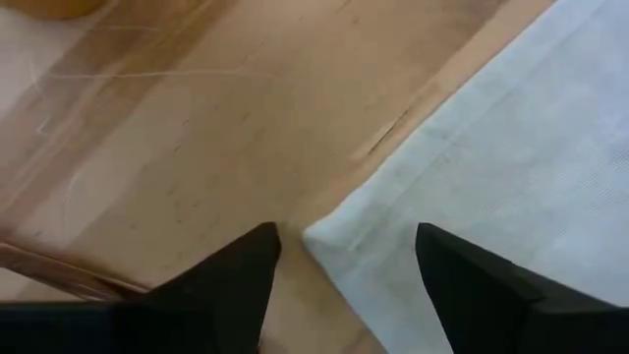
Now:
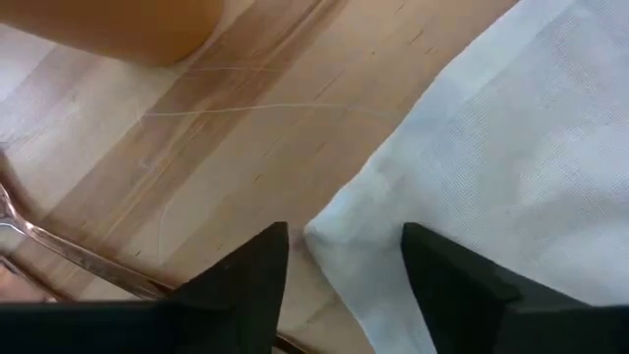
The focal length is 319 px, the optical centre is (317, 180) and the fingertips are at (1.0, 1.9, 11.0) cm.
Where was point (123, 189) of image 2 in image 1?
[18, 160]
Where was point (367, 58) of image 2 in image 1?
[293, 24]
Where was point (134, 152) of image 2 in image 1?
[29, 119]
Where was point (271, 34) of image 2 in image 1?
out of view
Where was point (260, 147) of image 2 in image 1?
[180, 117]
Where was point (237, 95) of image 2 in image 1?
[152, 59]
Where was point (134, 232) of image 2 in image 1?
[31, 210]
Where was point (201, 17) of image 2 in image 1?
out of view
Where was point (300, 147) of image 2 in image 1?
[223, 118]
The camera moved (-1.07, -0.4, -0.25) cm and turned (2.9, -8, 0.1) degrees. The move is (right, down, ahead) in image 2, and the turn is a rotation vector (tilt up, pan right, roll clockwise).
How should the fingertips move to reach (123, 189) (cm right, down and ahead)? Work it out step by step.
In image 1: (18, 160)
Lens distortion: small
Corrected for the turn = (18, 160) rotated by (-2.9, 8, -0.1) degrees = (93, 178)
Parallax in x = 93 - 123 = -30 px
Pixels from centre = 93 - 317 = -224 px
Depth = (focal length * move right - pixels from centre * move ahead) / parallax = (319 * (-1.07) - (-224) * (-0.25)) / (-30) = (-341.33 - 56) / (-30) = -397.33 / (-30) = 13.2 cm
Right of the camera = (x - centre x) * depth / focal length = (123 - 317) * 13.2 / 319 = -8.0 cm
Down from the camera = (y - centre y) * depth / focal length = (189 - 180) * 13.2 / 319 = 0.4 cm
From the fingertips = (right, down, depth) - fingertips = (-8.0, 0.4, 13.2) - (1.0, 1.9, 11.0) = (-9.0, -1.5, 2.2) cm
Between the fingers? no
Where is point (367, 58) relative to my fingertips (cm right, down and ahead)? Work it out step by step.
In image 1: (293, 24)
Lens distortion: small
Corrected for the turn = (293, 24) rotated by (-2.9, 8, -0.1) degrees = (337, 44)
Parallax in x = 337 - 367 = -30 px
Pixels from centre = 337 - 317 = 20 px
Depth = (focal length * move right - pixels from centre * move ahead) / parallax = (319 * (-1.07) - 20 * (-0.25)) / (-30) = (-341.33 - (-5)) / (-30) = -336.33 / (-30) = 11.2 cm
Right of the camera = (x - centre x) * depth / focal length = (367 - 317) * 11.2 / 319 = 1.8 cm
Down from the camera = (y - centre y) * depth / focal length = (58 - 180) * 11.2 / 319 = -4.3 cm
From the fingertips = (right, down, depth) - fingertips = (1.8, -4.3, 11.2) - (1.0, 1.9, 11.0) = (0.8, -6.2, 0.2) cm
Between the fingers? no
